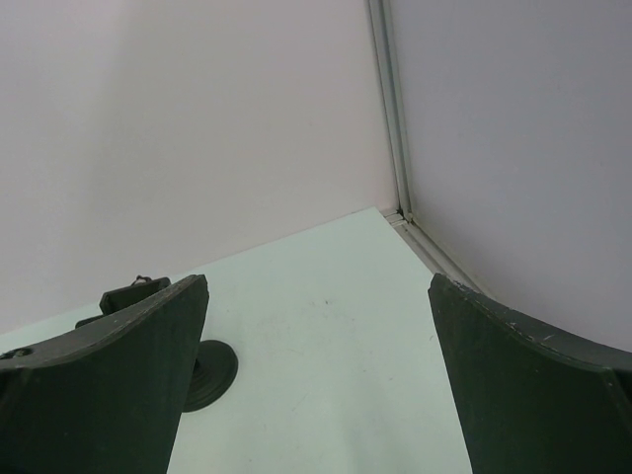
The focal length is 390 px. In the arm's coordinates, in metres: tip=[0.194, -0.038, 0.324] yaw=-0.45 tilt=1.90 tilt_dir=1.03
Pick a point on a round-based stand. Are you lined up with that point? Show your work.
Round-based stand: pixel (215, 362)
Spot straight below the gripper: below the image
Error right in the image ~ -0.227 m
Error up in the image ~ 0.251 m
Image right, in the arm's axes = (cos(yaw), sin(yaw)) = (cos(-0.45), sin(-0.45)) = (0.900, -0.435)
Image up, in the arm's axes = (-sin(yaw), cos(yaw)) = (0.435, 0.900)
Move = error right * image right + error up * image up = -0.227 * (0.900, -0.435) + 0.251 * (0.435, 0.900) = (-0.095, 0.325) m
Goal = tip + move = (0.194, -0.038) + (-0.095, 0.325) = (0.099, 0.287) m
Length of the move = sqrt((-0.095)**2 + 0.325**2) = 0.339 m
Lined up (within 0.02 m)? 0.339 >= 0.02, so no
